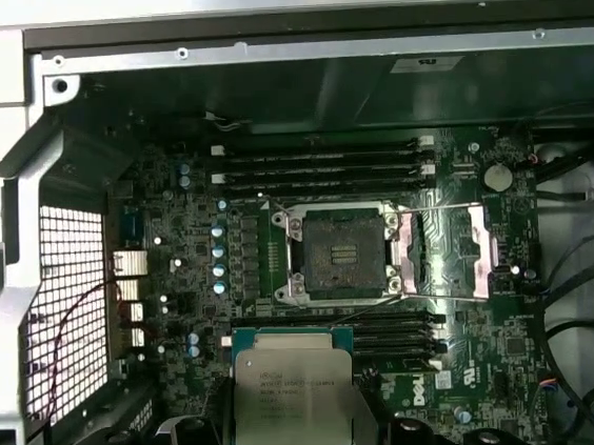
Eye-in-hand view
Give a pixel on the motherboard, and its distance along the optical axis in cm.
<196, 288>, 31.2cm

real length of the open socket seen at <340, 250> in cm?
~13.7cm

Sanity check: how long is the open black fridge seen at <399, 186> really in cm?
This photo doesn't show any open black fridge.

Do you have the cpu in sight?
Yes

